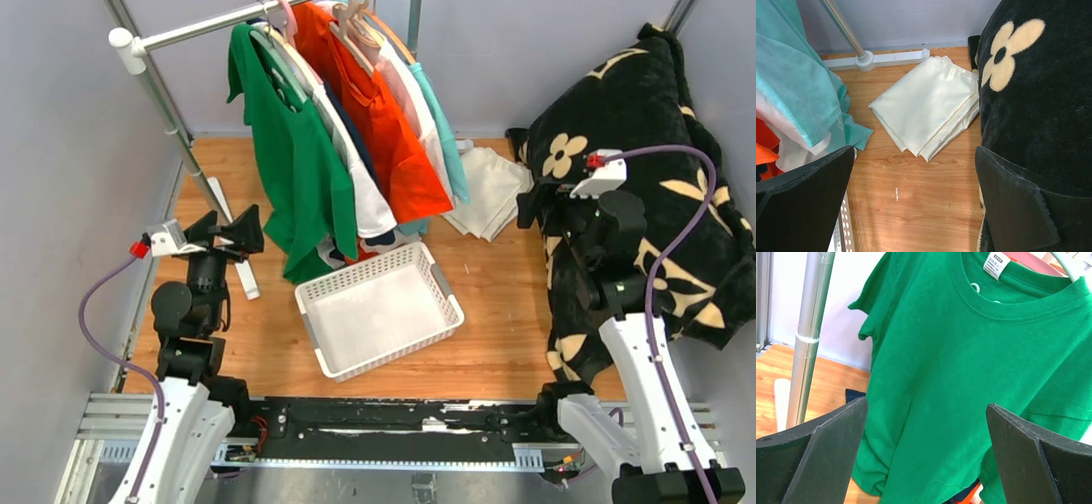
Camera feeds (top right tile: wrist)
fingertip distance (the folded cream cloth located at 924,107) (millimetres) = 342
